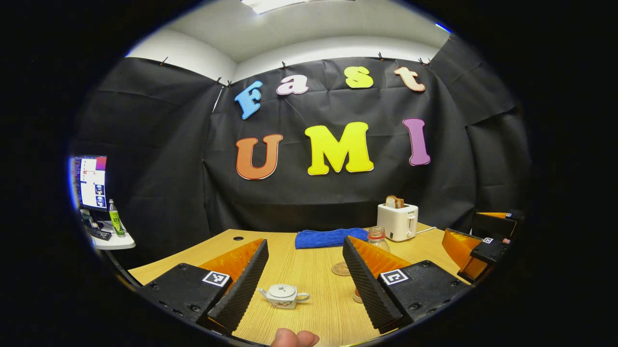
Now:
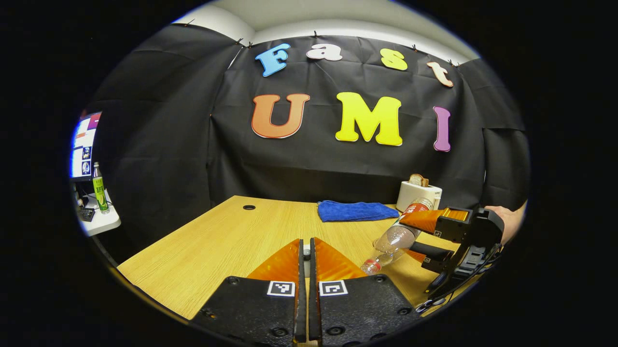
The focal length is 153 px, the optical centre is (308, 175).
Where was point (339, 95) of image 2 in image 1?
[307, 131]
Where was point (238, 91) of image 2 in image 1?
[223, 135]
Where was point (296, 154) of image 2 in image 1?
[275, 191]
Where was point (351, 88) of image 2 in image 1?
[317, 121]
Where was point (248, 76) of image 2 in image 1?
[230, 119]
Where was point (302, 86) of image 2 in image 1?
[275, 126]
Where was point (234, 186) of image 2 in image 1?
[230, 221]
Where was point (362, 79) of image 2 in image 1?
[328, 108]
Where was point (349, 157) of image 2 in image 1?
[323, 190]
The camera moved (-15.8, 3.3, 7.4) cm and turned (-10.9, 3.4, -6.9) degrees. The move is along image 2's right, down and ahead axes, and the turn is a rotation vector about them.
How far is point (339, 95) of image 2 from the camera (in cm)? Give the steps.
In image 1: (307, 131)
Lens distortion: too large to triangulate
Depth by eye ≈ 63.1 cm
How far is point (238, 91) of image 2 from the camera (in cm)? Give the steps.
In image 1: (223, 135)
Lens distortion: too large to triangulate
Depth by eye ≈ 65.9 cm
